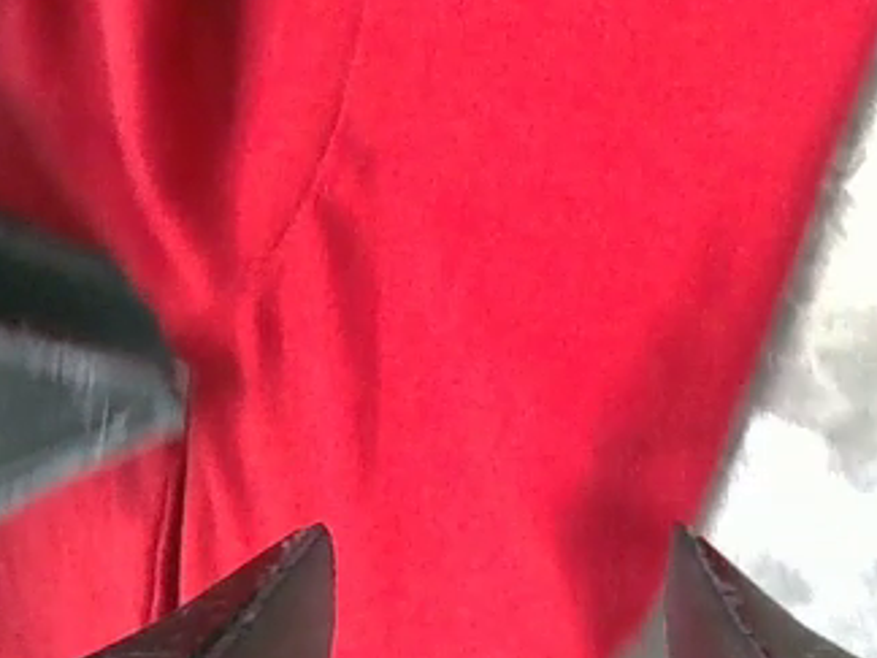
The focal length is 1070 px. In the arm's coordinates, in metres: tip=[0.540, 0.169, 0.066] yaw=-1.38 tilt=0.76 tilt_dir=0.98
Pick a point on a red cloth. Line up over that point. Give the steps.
Red cloth: pixel (442, 88)
Where the gripper would land: (622, 470)
Gap right in the picture: about -0.033 m
Gap up in the picture: about 0.059 m
Picture right, in the arm's axes = (cos(yaw), sin(yaw)) = (cos(-1.38), sin(-1.38)) = (0.190, -0.982)
Picture up, in the arm's axes = (-sin(yaw), cos(yaw)) = (0.982, 0.190)
Move = gap right * picture right + gap up * picture up = -0.033 * (0.190, -0.982) + 0.059 * (0.982, 0.190) = (0.052, 0.044) m
New position = tip + move = (0.540, 0.169) + (0.052, 0.044) = (0.592, 0.213) m
Distance to move = sqrt(0.052^2 + 0.044^2) = 0.068 m
Lined up already (within 0.02 m)? 0.068 >= 0.02, so no
